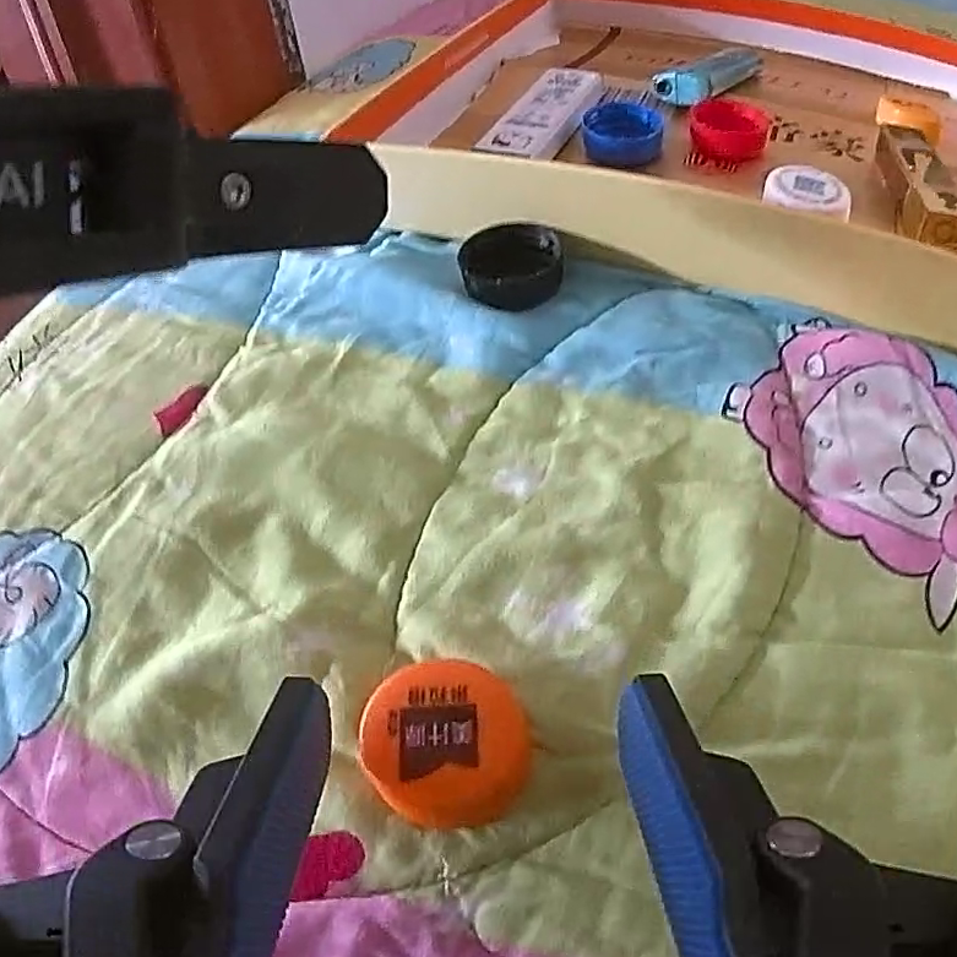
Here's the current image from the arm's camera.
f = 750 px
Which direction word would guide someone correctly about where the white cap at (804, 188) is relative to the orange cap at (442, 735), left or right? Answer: right
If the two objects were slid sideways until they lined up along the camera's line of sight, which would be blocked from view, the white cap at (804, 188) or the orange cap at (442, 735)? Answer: the white cap
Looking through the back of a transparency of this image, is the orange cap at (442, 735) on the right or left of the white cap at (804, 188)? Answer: right
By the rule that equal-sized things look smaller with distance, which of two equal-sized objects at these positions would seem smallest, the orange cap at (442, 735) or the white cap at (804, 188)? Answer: the white cap
